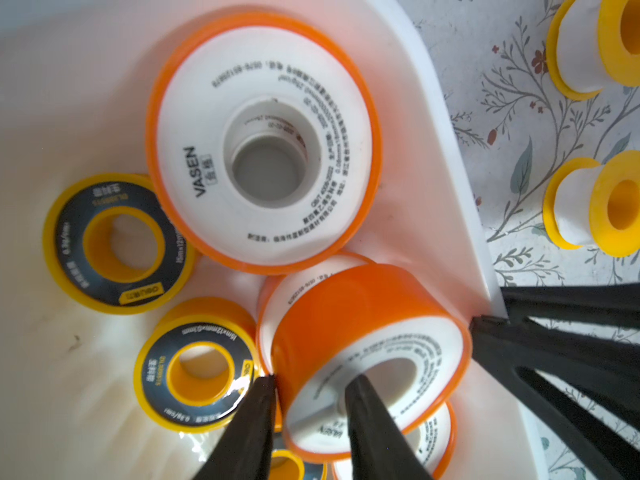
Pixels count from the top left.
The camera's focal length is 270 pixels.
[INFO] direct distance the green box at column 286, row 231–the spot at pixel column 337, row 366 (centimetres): Not visible
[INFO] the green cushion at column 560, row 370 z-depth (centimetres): Not visible
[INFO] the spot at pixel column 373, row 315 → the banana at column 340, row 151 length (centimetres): Not visible
[INFO] the storage box at column 439, row 137 camera range (centimetres): 8.2
